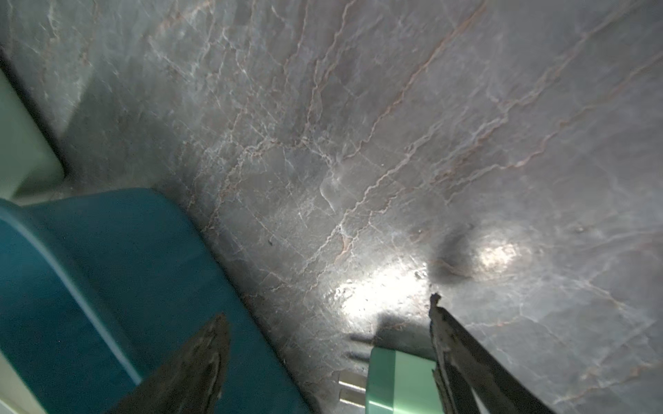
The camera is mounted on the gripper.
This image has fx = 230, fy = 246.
jaw alignment to the dark teal plastic tub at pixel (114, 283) (inches): left by 3.6, then up by 0.5
fingertip advance needed to reach the dark teal plastic tub (inches): 0.4
